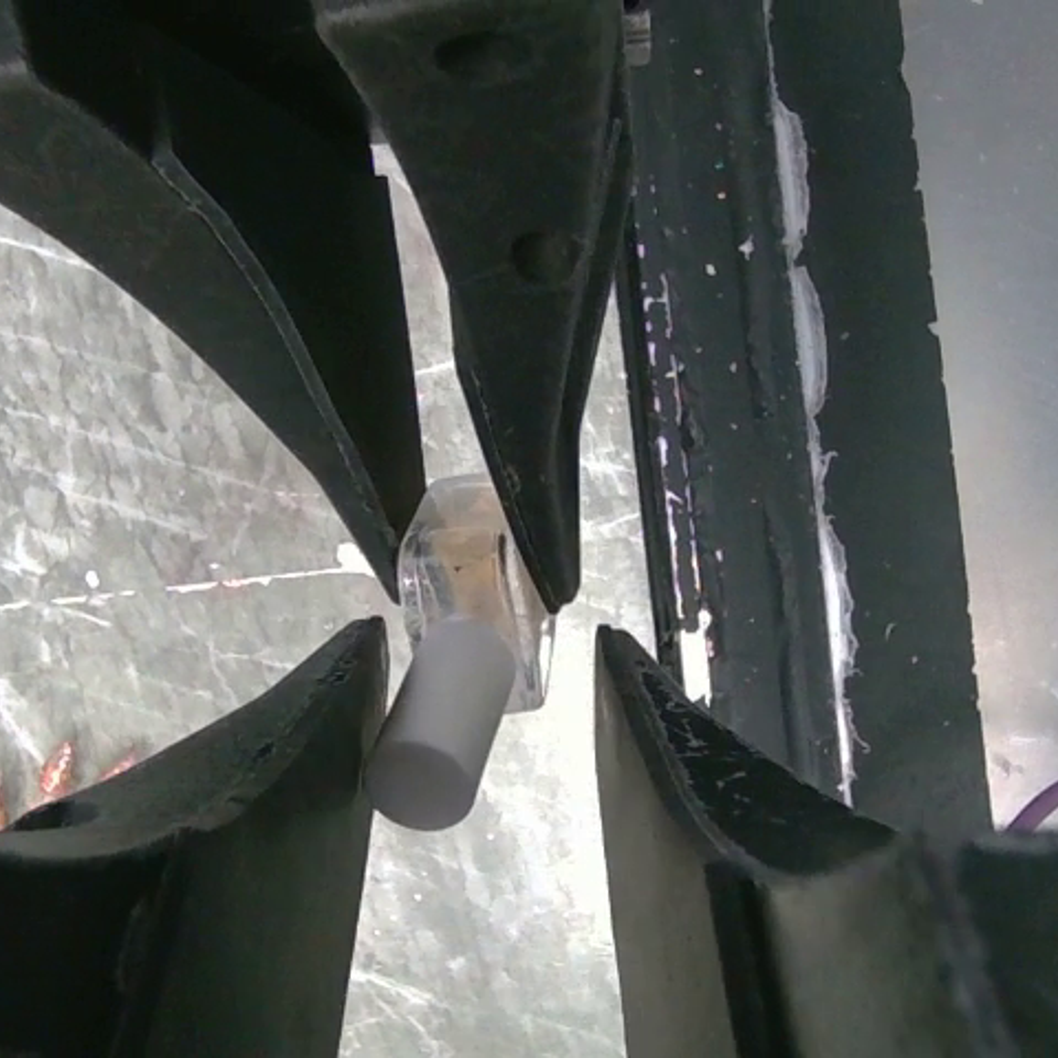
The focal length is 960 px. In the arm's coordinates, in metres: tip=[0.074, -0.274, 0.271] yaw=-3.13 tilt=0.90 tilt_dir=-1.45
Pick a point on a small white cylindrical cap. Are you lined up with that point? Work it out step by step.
Small white cylindrical cap: at (433, 748)
Going straight down, the gripper lands at: (492, 646)
Gap right in the picture: about -0.002 m
Gap up in the picture: about -0.010 m
Picture right, in the arm's axes = (cos(yaw), sin(yaw)) = (cos(-3.13), sin(-3.13)) = (-1.000, -0.012)
Picture up, in the arm's axes = (-sin(yaw), cos(yaw)) = (0.012, -1.000)
Move = gap right * picture right + gap up * picture up = -0.002 * (-1.000, -0.012) + (-0.010) * (0.012, -1.000) = (0.002, 0.010) m
New position = tip + move = (0.074, -0.274) + (0.002, 0.010) = (0.076, -0.264) m
Length of the move = sqrt(0.002^2 + 0.010^2) = 0.010 m
Lined up (within 0.02 m)? 0.010 < 0.02, so yes
